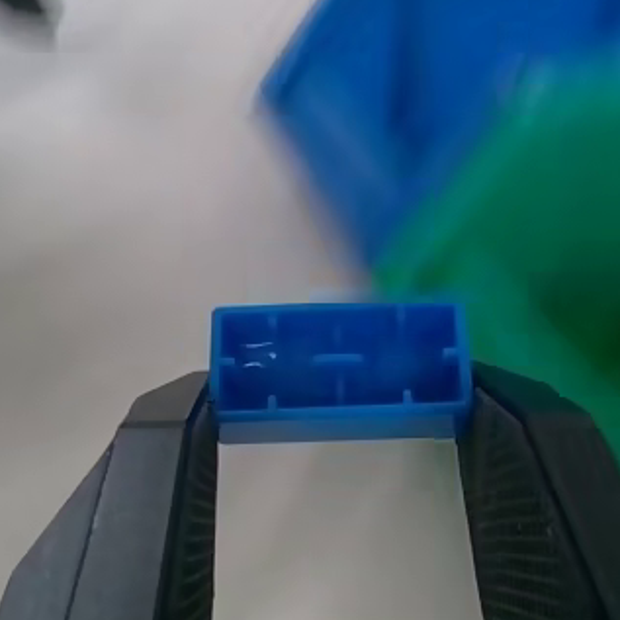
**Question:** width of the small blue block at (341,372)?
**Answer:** 1.7 cm.

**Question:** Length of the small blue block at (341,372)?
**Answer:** 3.2 cm.

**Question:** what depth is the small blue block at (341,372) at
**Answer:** 9.7 cm.

